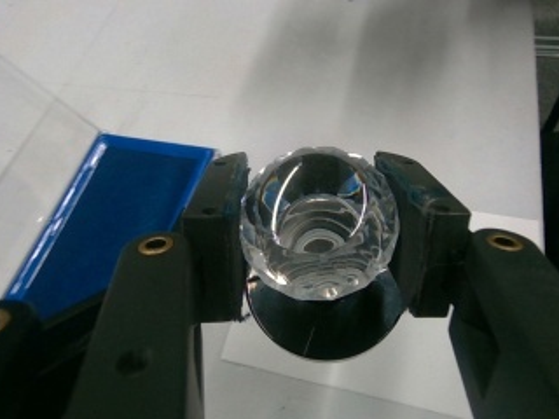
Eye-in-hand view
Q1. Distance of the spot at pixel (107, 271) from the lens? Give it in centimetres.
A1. 20.8 cm

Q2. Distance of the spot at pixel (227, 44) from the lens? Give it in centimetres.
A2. 30.1 cm

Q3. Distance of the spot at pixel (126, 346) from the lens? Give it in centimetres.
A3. 5.5 cm

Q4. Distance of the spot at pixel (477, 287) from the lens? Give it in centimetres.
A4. 7.1 cm

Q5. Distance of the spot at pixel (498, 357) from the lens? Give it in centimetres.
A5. 6.2 cm

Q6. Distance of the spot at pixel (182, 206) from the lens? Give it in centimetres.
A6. 21.8 cm

